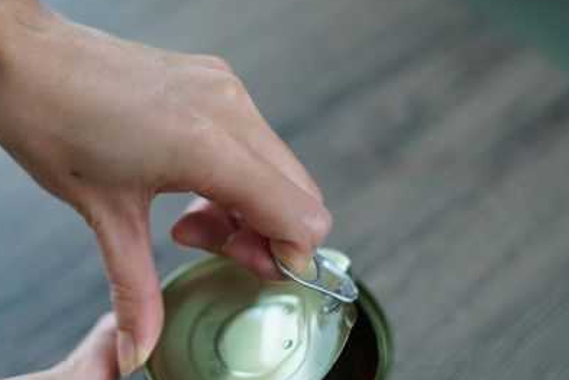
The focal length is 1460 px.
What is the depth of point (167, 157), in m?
0.489
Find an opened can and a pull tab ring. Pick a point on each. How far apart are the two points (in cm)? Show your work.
Opened can: pixel (270, 363), depth ≈ 49.4 cm
Pull tab ring: pixel (325, 279), depth ≈ 51.3 cm
Gap in the image plane ≈ 3.4 cm
Depth gap = 51.3 - 49.4 = 1.9 cm
Distance = sqrt(gap in the image plane^2 + depth gap^2) = sqrt(3.4^2 + 1.9^2) = 3.9 cm
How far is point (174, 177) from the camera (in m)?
0.492
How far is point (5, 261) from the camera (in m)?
0.610
